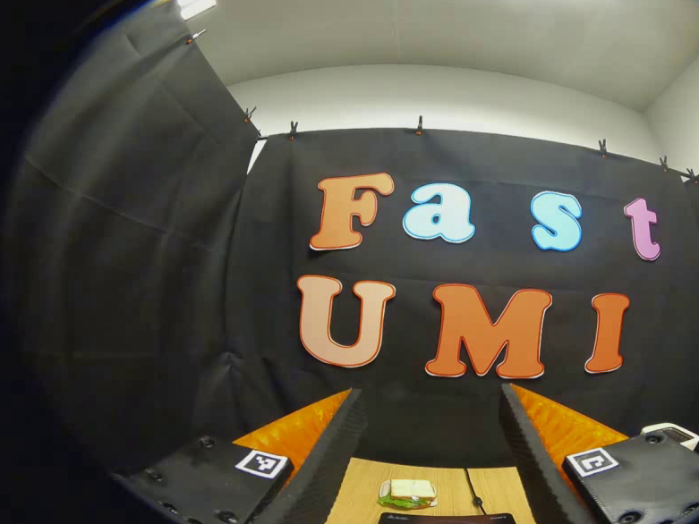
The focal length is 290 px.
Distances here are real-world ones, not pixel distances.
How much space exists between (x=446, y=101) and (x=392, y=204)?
5.444ft

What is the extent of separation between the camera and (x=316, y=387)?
83.3cm

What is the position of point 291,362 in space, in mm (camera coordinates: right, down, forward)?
(-205, 364, 871)

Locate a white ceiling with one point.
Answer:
(427, 22)

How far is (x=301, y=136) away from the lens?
3.516 ft

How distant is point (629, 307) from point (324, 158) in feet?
3.966

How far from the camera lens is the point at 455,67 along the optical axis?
75.47 inches

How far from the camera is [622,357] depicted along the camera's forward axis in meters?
0.550

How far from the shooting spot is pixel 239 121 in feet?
3.219

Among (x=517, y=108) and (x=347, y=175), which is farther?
(x=517, y=108)

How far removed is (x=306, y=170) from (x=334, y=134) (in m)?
0.212

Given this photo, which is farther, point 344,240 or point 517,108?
point 517,108

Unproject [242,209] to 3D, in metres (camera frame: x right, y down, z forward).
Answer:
(-0.397, -0.208, 0.980)

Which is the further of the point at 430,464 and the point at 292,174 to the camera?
the point at 292,174

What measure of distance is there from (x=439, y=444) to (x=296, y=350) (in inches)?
22.04

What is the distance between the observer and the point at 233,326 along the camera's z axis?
86.4 cm

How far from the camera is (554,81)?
161.0 cm

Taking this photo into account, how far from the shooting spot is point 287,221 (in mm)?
968

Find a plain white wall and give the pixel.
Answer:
(427,97)
